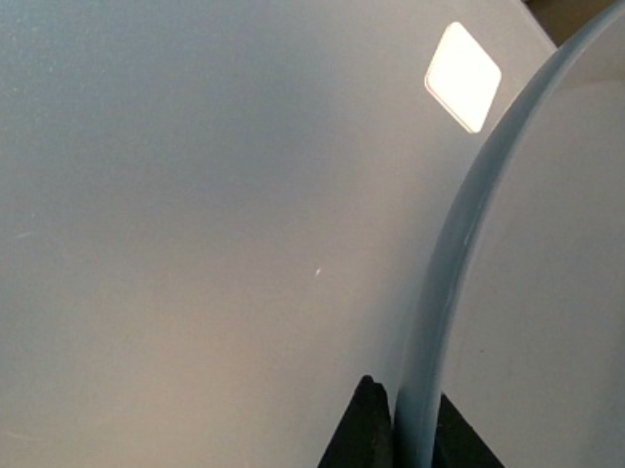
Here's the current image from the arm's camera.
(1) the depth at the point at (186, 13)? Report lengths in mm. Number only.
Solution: 398
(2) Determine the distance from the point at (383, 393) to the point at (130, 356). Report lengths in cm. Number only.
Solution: 29
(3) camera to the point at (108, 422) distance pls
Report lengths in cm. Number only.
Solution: 34
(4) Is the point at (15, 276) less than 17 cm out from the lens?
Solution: no
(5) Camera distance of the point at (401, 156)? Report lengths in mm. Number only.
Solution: 483
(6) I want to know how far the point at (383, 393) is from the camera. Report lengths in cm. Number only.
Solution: 9
